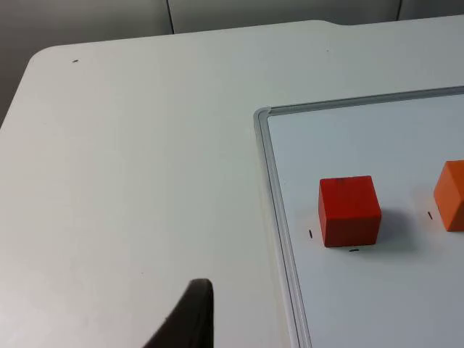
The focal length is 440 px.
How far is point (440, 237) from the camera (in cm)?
44.6
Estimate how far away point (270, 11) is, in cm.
78.8
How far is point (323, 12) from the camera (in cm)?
78.9
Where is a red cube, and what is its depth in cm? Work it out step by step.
Position in the image: (350, 214)
Endpoints: (347, 178), (351, 245)
Span in pixels = √((351 - 347)² + (245 - 178)²) = 67 px
True span ≈ 6.7 cm
Depth = focal length · true span / span in pixels = 440 · 6.7 / 67 = 44.0 cm
